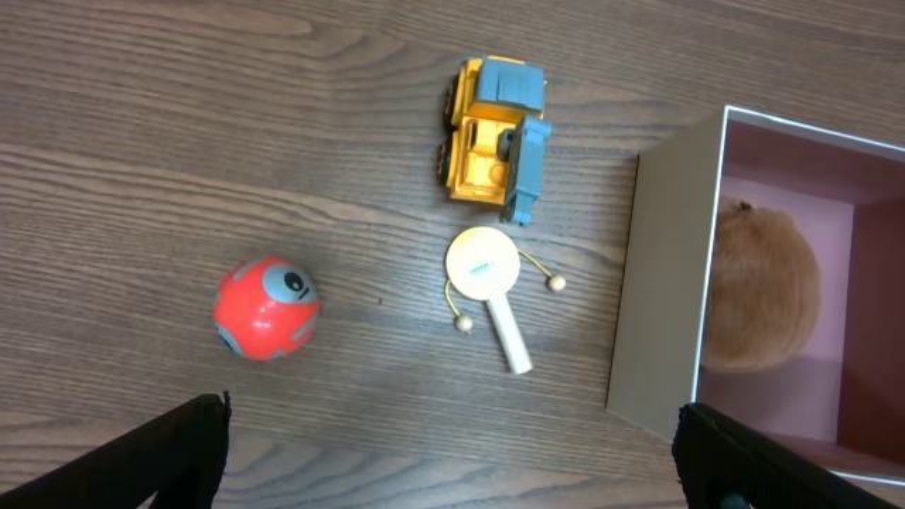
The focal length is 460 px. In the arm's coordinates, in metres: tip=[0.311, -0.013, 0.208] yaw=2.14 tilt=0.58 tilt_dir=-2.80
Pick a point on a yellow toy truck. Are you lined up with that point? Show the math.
Yellow toy truck: at (491, 153)
Where the gripper would land: (405, 339)
Error right in the image ≈ 0.046 m
Error up in the image ≈ 0.112 m
Image right, in the arm's axes = (cos(yaw), sin(yaw)) = (cos(2.14), sin(2.14)) = (-0.539, 0.842)
Image up, in the arm's axes = (-sin(yaw), cos(yaw)) = (-0.842, -0.539)
Move = error right × image right + error up × image up = 0.046 × (-0.539, 0.842) + 0.112 × (-0.842, -0.539) = (-0.119, -0.022) m
Target = tip + move = (0.311, -0.013) + (-0.119, -0.022) = (0.192, -0.035) m
Length of the move = √((-0.119)² + (-0.022)²) = 0.121 m
Lined up (within 0.02 m)? 0.121 ≥ 0.02, so no
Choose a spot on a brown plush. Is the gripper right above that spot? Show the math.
Brown plush: at (765, 273)
Where the gripper would land: (405, 339)
Error right in the image ≈ 0.201 m
Error up in the image ≈ 0.043 m
Image right, in the arm's axes = (cos(yaw), sin(yaw)) = (cos(2.14), sin(2.14)) = (-0.539, 0.842)
Image up, in the arm's axes = (-sin(yaw), cos(yaw)) = (-0.842, -0.539)
Move = error right × image right + error up × image up = 0.201 × (-0.539, 0.842) + 0.043 × (-0.842, -0.539) = (-0.145, 0.146) m
Target = tip + move = (0.311, -0.013) + (-0.145, 0.146) = (0.166, 0.133) m
Length of the move = √((-0.145)² + 0.146²) = 0.206 m
Lined up (within 0.02 m)? 0.206 ≥ 0.02, so no
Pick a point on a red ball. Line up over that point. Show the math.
Red ball: at (265, 301)
Where the gripper would land: (405, 339)
Error right in the image ≈ -0.078 m
Error up in the image ≈ 0.024 m
Image right, in the arm's axes = (cos(yaw), sin(yaw)) = (cos(2.14), sin(2.14)) = (-0.539, 0.842)
Image up, in the arm's axes = (-sin(yaw), cos(yaw)) = (-0.842, -0.539)
Move = error right × image right + error up × image up = -0.078 × (-0.539, 0.842) + 0.024 × (-0.842, -0.539) = (0.022, -0.079) m
Target = tip + move = (0.311, -0.013) + (0.022, -0.079) = (0.333, -0.092) m
Length of the move = √(0.022² + (-0.079)²) = 0.082 m
Lined up before moving (within 0.02 m)? 0.082 ≥ 0.02, so no
